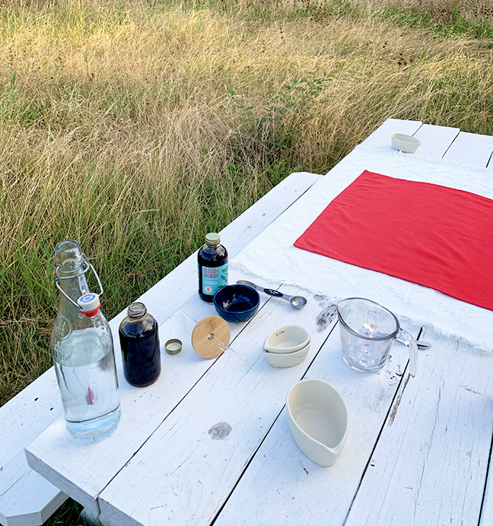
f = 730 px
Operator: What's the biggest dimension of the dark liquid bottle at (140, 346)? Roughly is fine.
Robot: It's about 12 cm long.
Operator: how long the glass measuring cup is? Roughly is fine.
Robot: Around 17 cm long.
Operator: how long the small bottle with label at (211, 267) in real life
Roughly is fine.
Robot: Roughly 12 cm.
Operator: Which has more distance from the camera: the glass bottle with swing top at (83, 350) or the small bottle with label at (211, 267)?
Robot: The small bottle with label, I'd say.
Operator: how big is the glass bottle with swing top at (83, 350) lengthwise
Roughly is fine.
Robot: I make the glass bottle with swing top at (83, 350) about 28 cm.
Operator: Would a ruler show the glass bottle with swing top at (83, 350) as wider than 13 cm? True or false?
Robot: False
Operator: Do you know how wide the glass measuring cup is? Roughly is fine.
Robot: Looks like 11 cm.
